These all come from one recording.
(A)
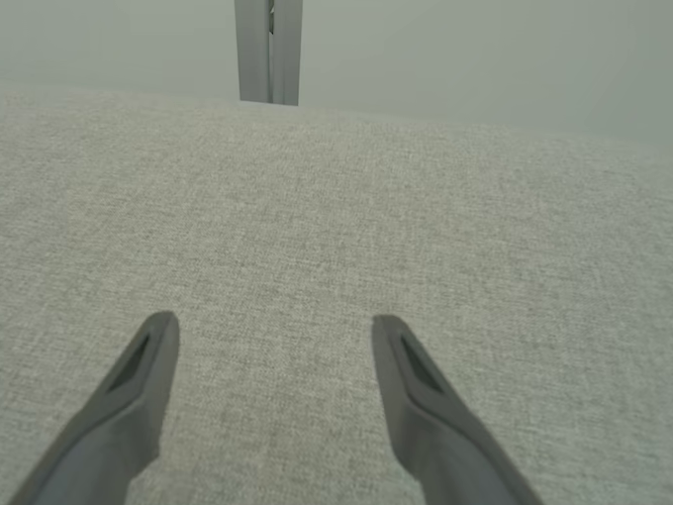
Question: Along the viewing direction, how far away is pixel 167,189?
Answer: 210 millimeters

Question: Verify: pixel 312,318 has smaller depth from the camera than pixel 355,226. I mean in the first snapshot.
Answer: Yes

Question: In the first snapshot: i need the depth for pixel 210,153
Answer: 241 millimeters

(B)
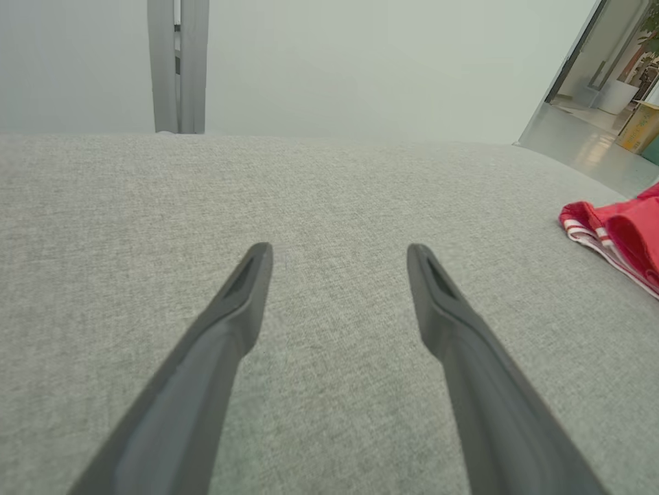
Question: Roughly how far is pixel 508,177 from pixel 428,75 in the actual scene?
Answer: 459 millimeters

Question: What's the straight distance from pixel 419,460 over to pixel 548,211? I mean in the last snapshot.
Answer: 274 millimeters

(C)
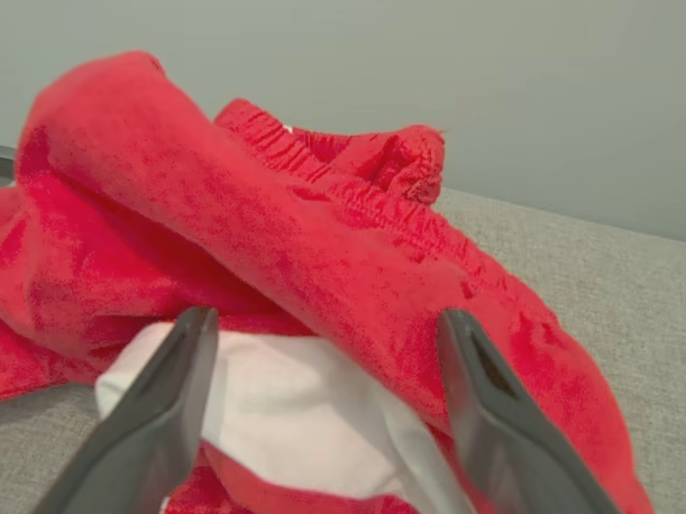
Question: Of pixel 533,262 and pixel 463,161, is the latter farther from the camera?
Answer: Yes

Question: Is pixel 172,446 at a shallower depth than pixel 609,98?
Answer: Yes

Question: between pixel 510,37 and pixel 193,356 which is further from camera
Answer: Pixel 510,37

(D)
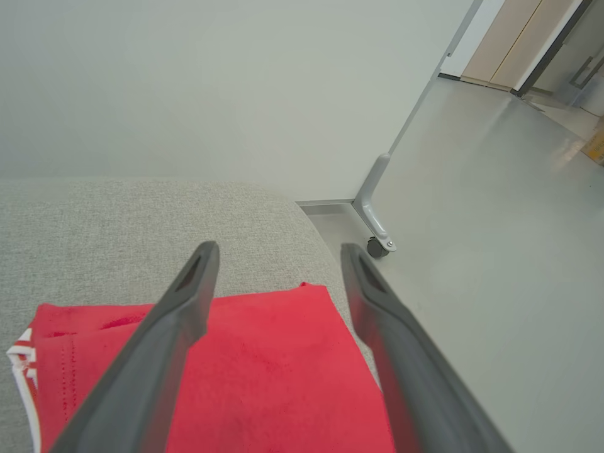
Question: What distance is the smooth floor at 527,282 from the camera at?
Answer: 1093 millimeters

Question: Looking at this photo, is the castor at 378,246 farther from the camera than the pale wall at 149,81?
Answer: Yes

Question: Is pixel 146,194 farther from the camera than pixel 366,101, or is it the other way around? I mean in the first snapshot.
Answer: Pixel 366,101

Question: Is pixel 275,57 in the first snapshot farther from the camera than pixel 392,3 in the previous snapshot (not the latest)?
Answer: Yes

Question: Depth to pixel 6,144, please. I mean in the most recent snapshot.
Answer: 457 millimeters

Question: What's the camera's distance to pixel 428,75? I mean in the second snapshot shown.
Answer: 701 millimeters

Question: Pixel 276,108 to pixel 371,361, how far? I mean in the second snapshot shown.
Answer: 555 millimeters

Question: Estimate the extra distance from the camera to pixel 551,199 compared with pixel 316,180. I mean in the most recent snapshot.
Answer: 837 millimeters

